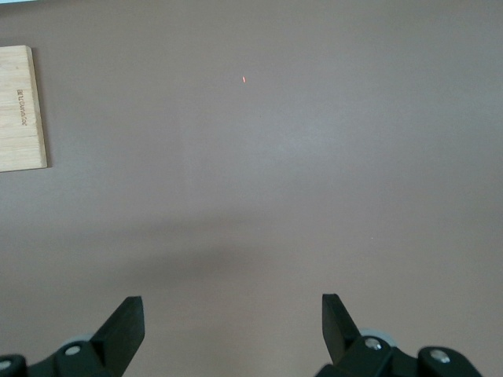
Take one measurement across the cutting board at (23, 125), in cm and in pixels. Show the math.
Physical size ≈ 24.3 cm
Edges: (23, 45), (23, 169)
Apparent size = 169 - 45 = 124 px
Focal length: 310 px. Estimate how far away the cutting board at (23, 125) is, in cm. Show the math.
Depth = focal length × physical size / apparent size = 310 × 24.3 / 124 = 60.8 cm
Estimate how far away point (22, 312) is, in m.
0.629
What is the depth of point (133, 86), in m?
0.605
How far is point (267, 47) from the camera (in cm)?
59.9
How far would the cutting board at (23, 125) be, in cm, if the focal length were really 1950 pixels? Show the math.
Depth = focal length × physical size / apparent size = 1950 × 24.3 / 124 = 382.1 cm
